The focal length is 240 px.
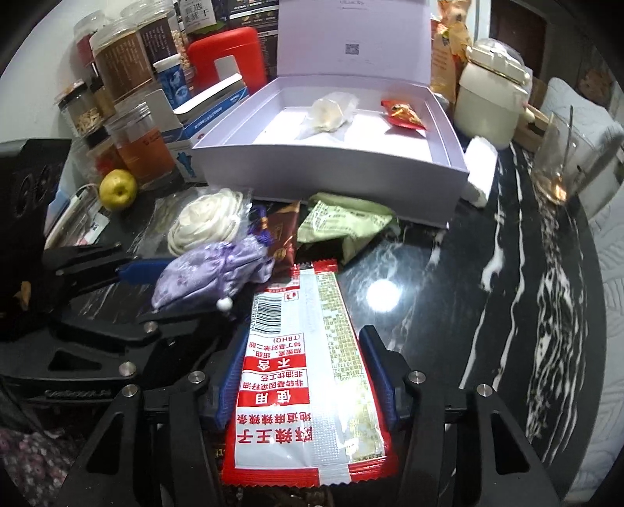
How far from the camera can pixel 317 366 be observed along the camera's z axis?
8.8 cm

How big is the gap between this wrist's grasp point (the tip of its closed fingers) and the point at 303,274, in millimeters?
36

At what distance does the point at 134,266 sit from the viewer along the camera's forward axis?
5.12 inches

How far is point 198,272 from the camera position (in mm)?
116

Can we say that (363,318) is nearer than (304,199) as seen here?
Yes

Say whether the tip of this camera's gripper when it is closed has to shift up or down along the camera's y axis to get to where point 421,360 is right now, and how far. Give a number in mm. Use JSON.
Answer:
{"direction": "down", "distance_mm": 20}

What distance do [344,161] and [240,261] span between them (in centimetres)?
9.6

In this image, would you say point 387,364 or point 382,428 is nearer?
point 382,428

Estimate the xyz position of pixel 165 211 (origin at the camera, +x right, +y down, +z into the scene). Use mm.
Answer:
(-149, -58, 218)

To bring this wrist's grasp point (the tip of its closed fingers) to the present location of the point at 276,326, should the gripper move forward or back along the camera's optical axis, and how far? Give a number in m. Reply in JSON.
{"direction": "back", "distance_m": 0.019}

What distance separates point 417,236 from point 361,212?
0.051m

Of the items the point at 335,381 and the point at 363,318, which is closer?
the point at 335,381

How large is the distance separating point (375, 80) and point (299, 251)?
27.6 centimetres

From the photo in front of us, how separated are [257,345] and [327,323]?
3.4 cm

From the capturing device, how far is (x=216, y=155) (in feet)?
0.564

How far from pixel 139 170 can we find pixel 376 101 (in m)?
0.323

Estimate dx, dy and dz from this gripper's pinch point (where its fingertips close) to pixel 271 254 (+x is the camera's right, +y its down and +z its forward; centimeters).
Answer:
(-2.0, -4.3, 0.0)

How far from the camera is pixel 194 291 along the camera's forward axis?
0.376 ft

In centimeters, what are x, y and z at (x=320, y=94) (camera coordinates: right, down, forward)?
(2.0, -25.0, 28.4)

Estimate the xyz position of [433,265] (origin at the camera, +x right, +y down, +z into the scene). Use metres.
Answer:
(0.092, -0.001, 0.157)

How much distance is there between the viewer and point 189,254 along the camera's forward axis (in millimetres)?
123

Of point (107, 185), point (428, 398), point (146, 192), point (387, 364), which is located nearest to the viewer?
point (428, 398)

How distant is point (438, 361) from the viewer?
12.2 centimetres

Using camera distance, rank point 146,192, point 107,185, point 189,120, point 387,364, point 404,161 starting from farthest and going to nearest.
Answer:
point 146,192
point 107,185
point 189,120
point 404,161
point 387,364

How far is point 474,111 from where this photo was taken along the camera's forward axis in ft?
0.673

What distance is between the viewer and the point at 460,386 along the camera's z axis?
0.112 metres

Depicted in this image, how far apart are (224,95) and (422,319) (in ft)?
0.908
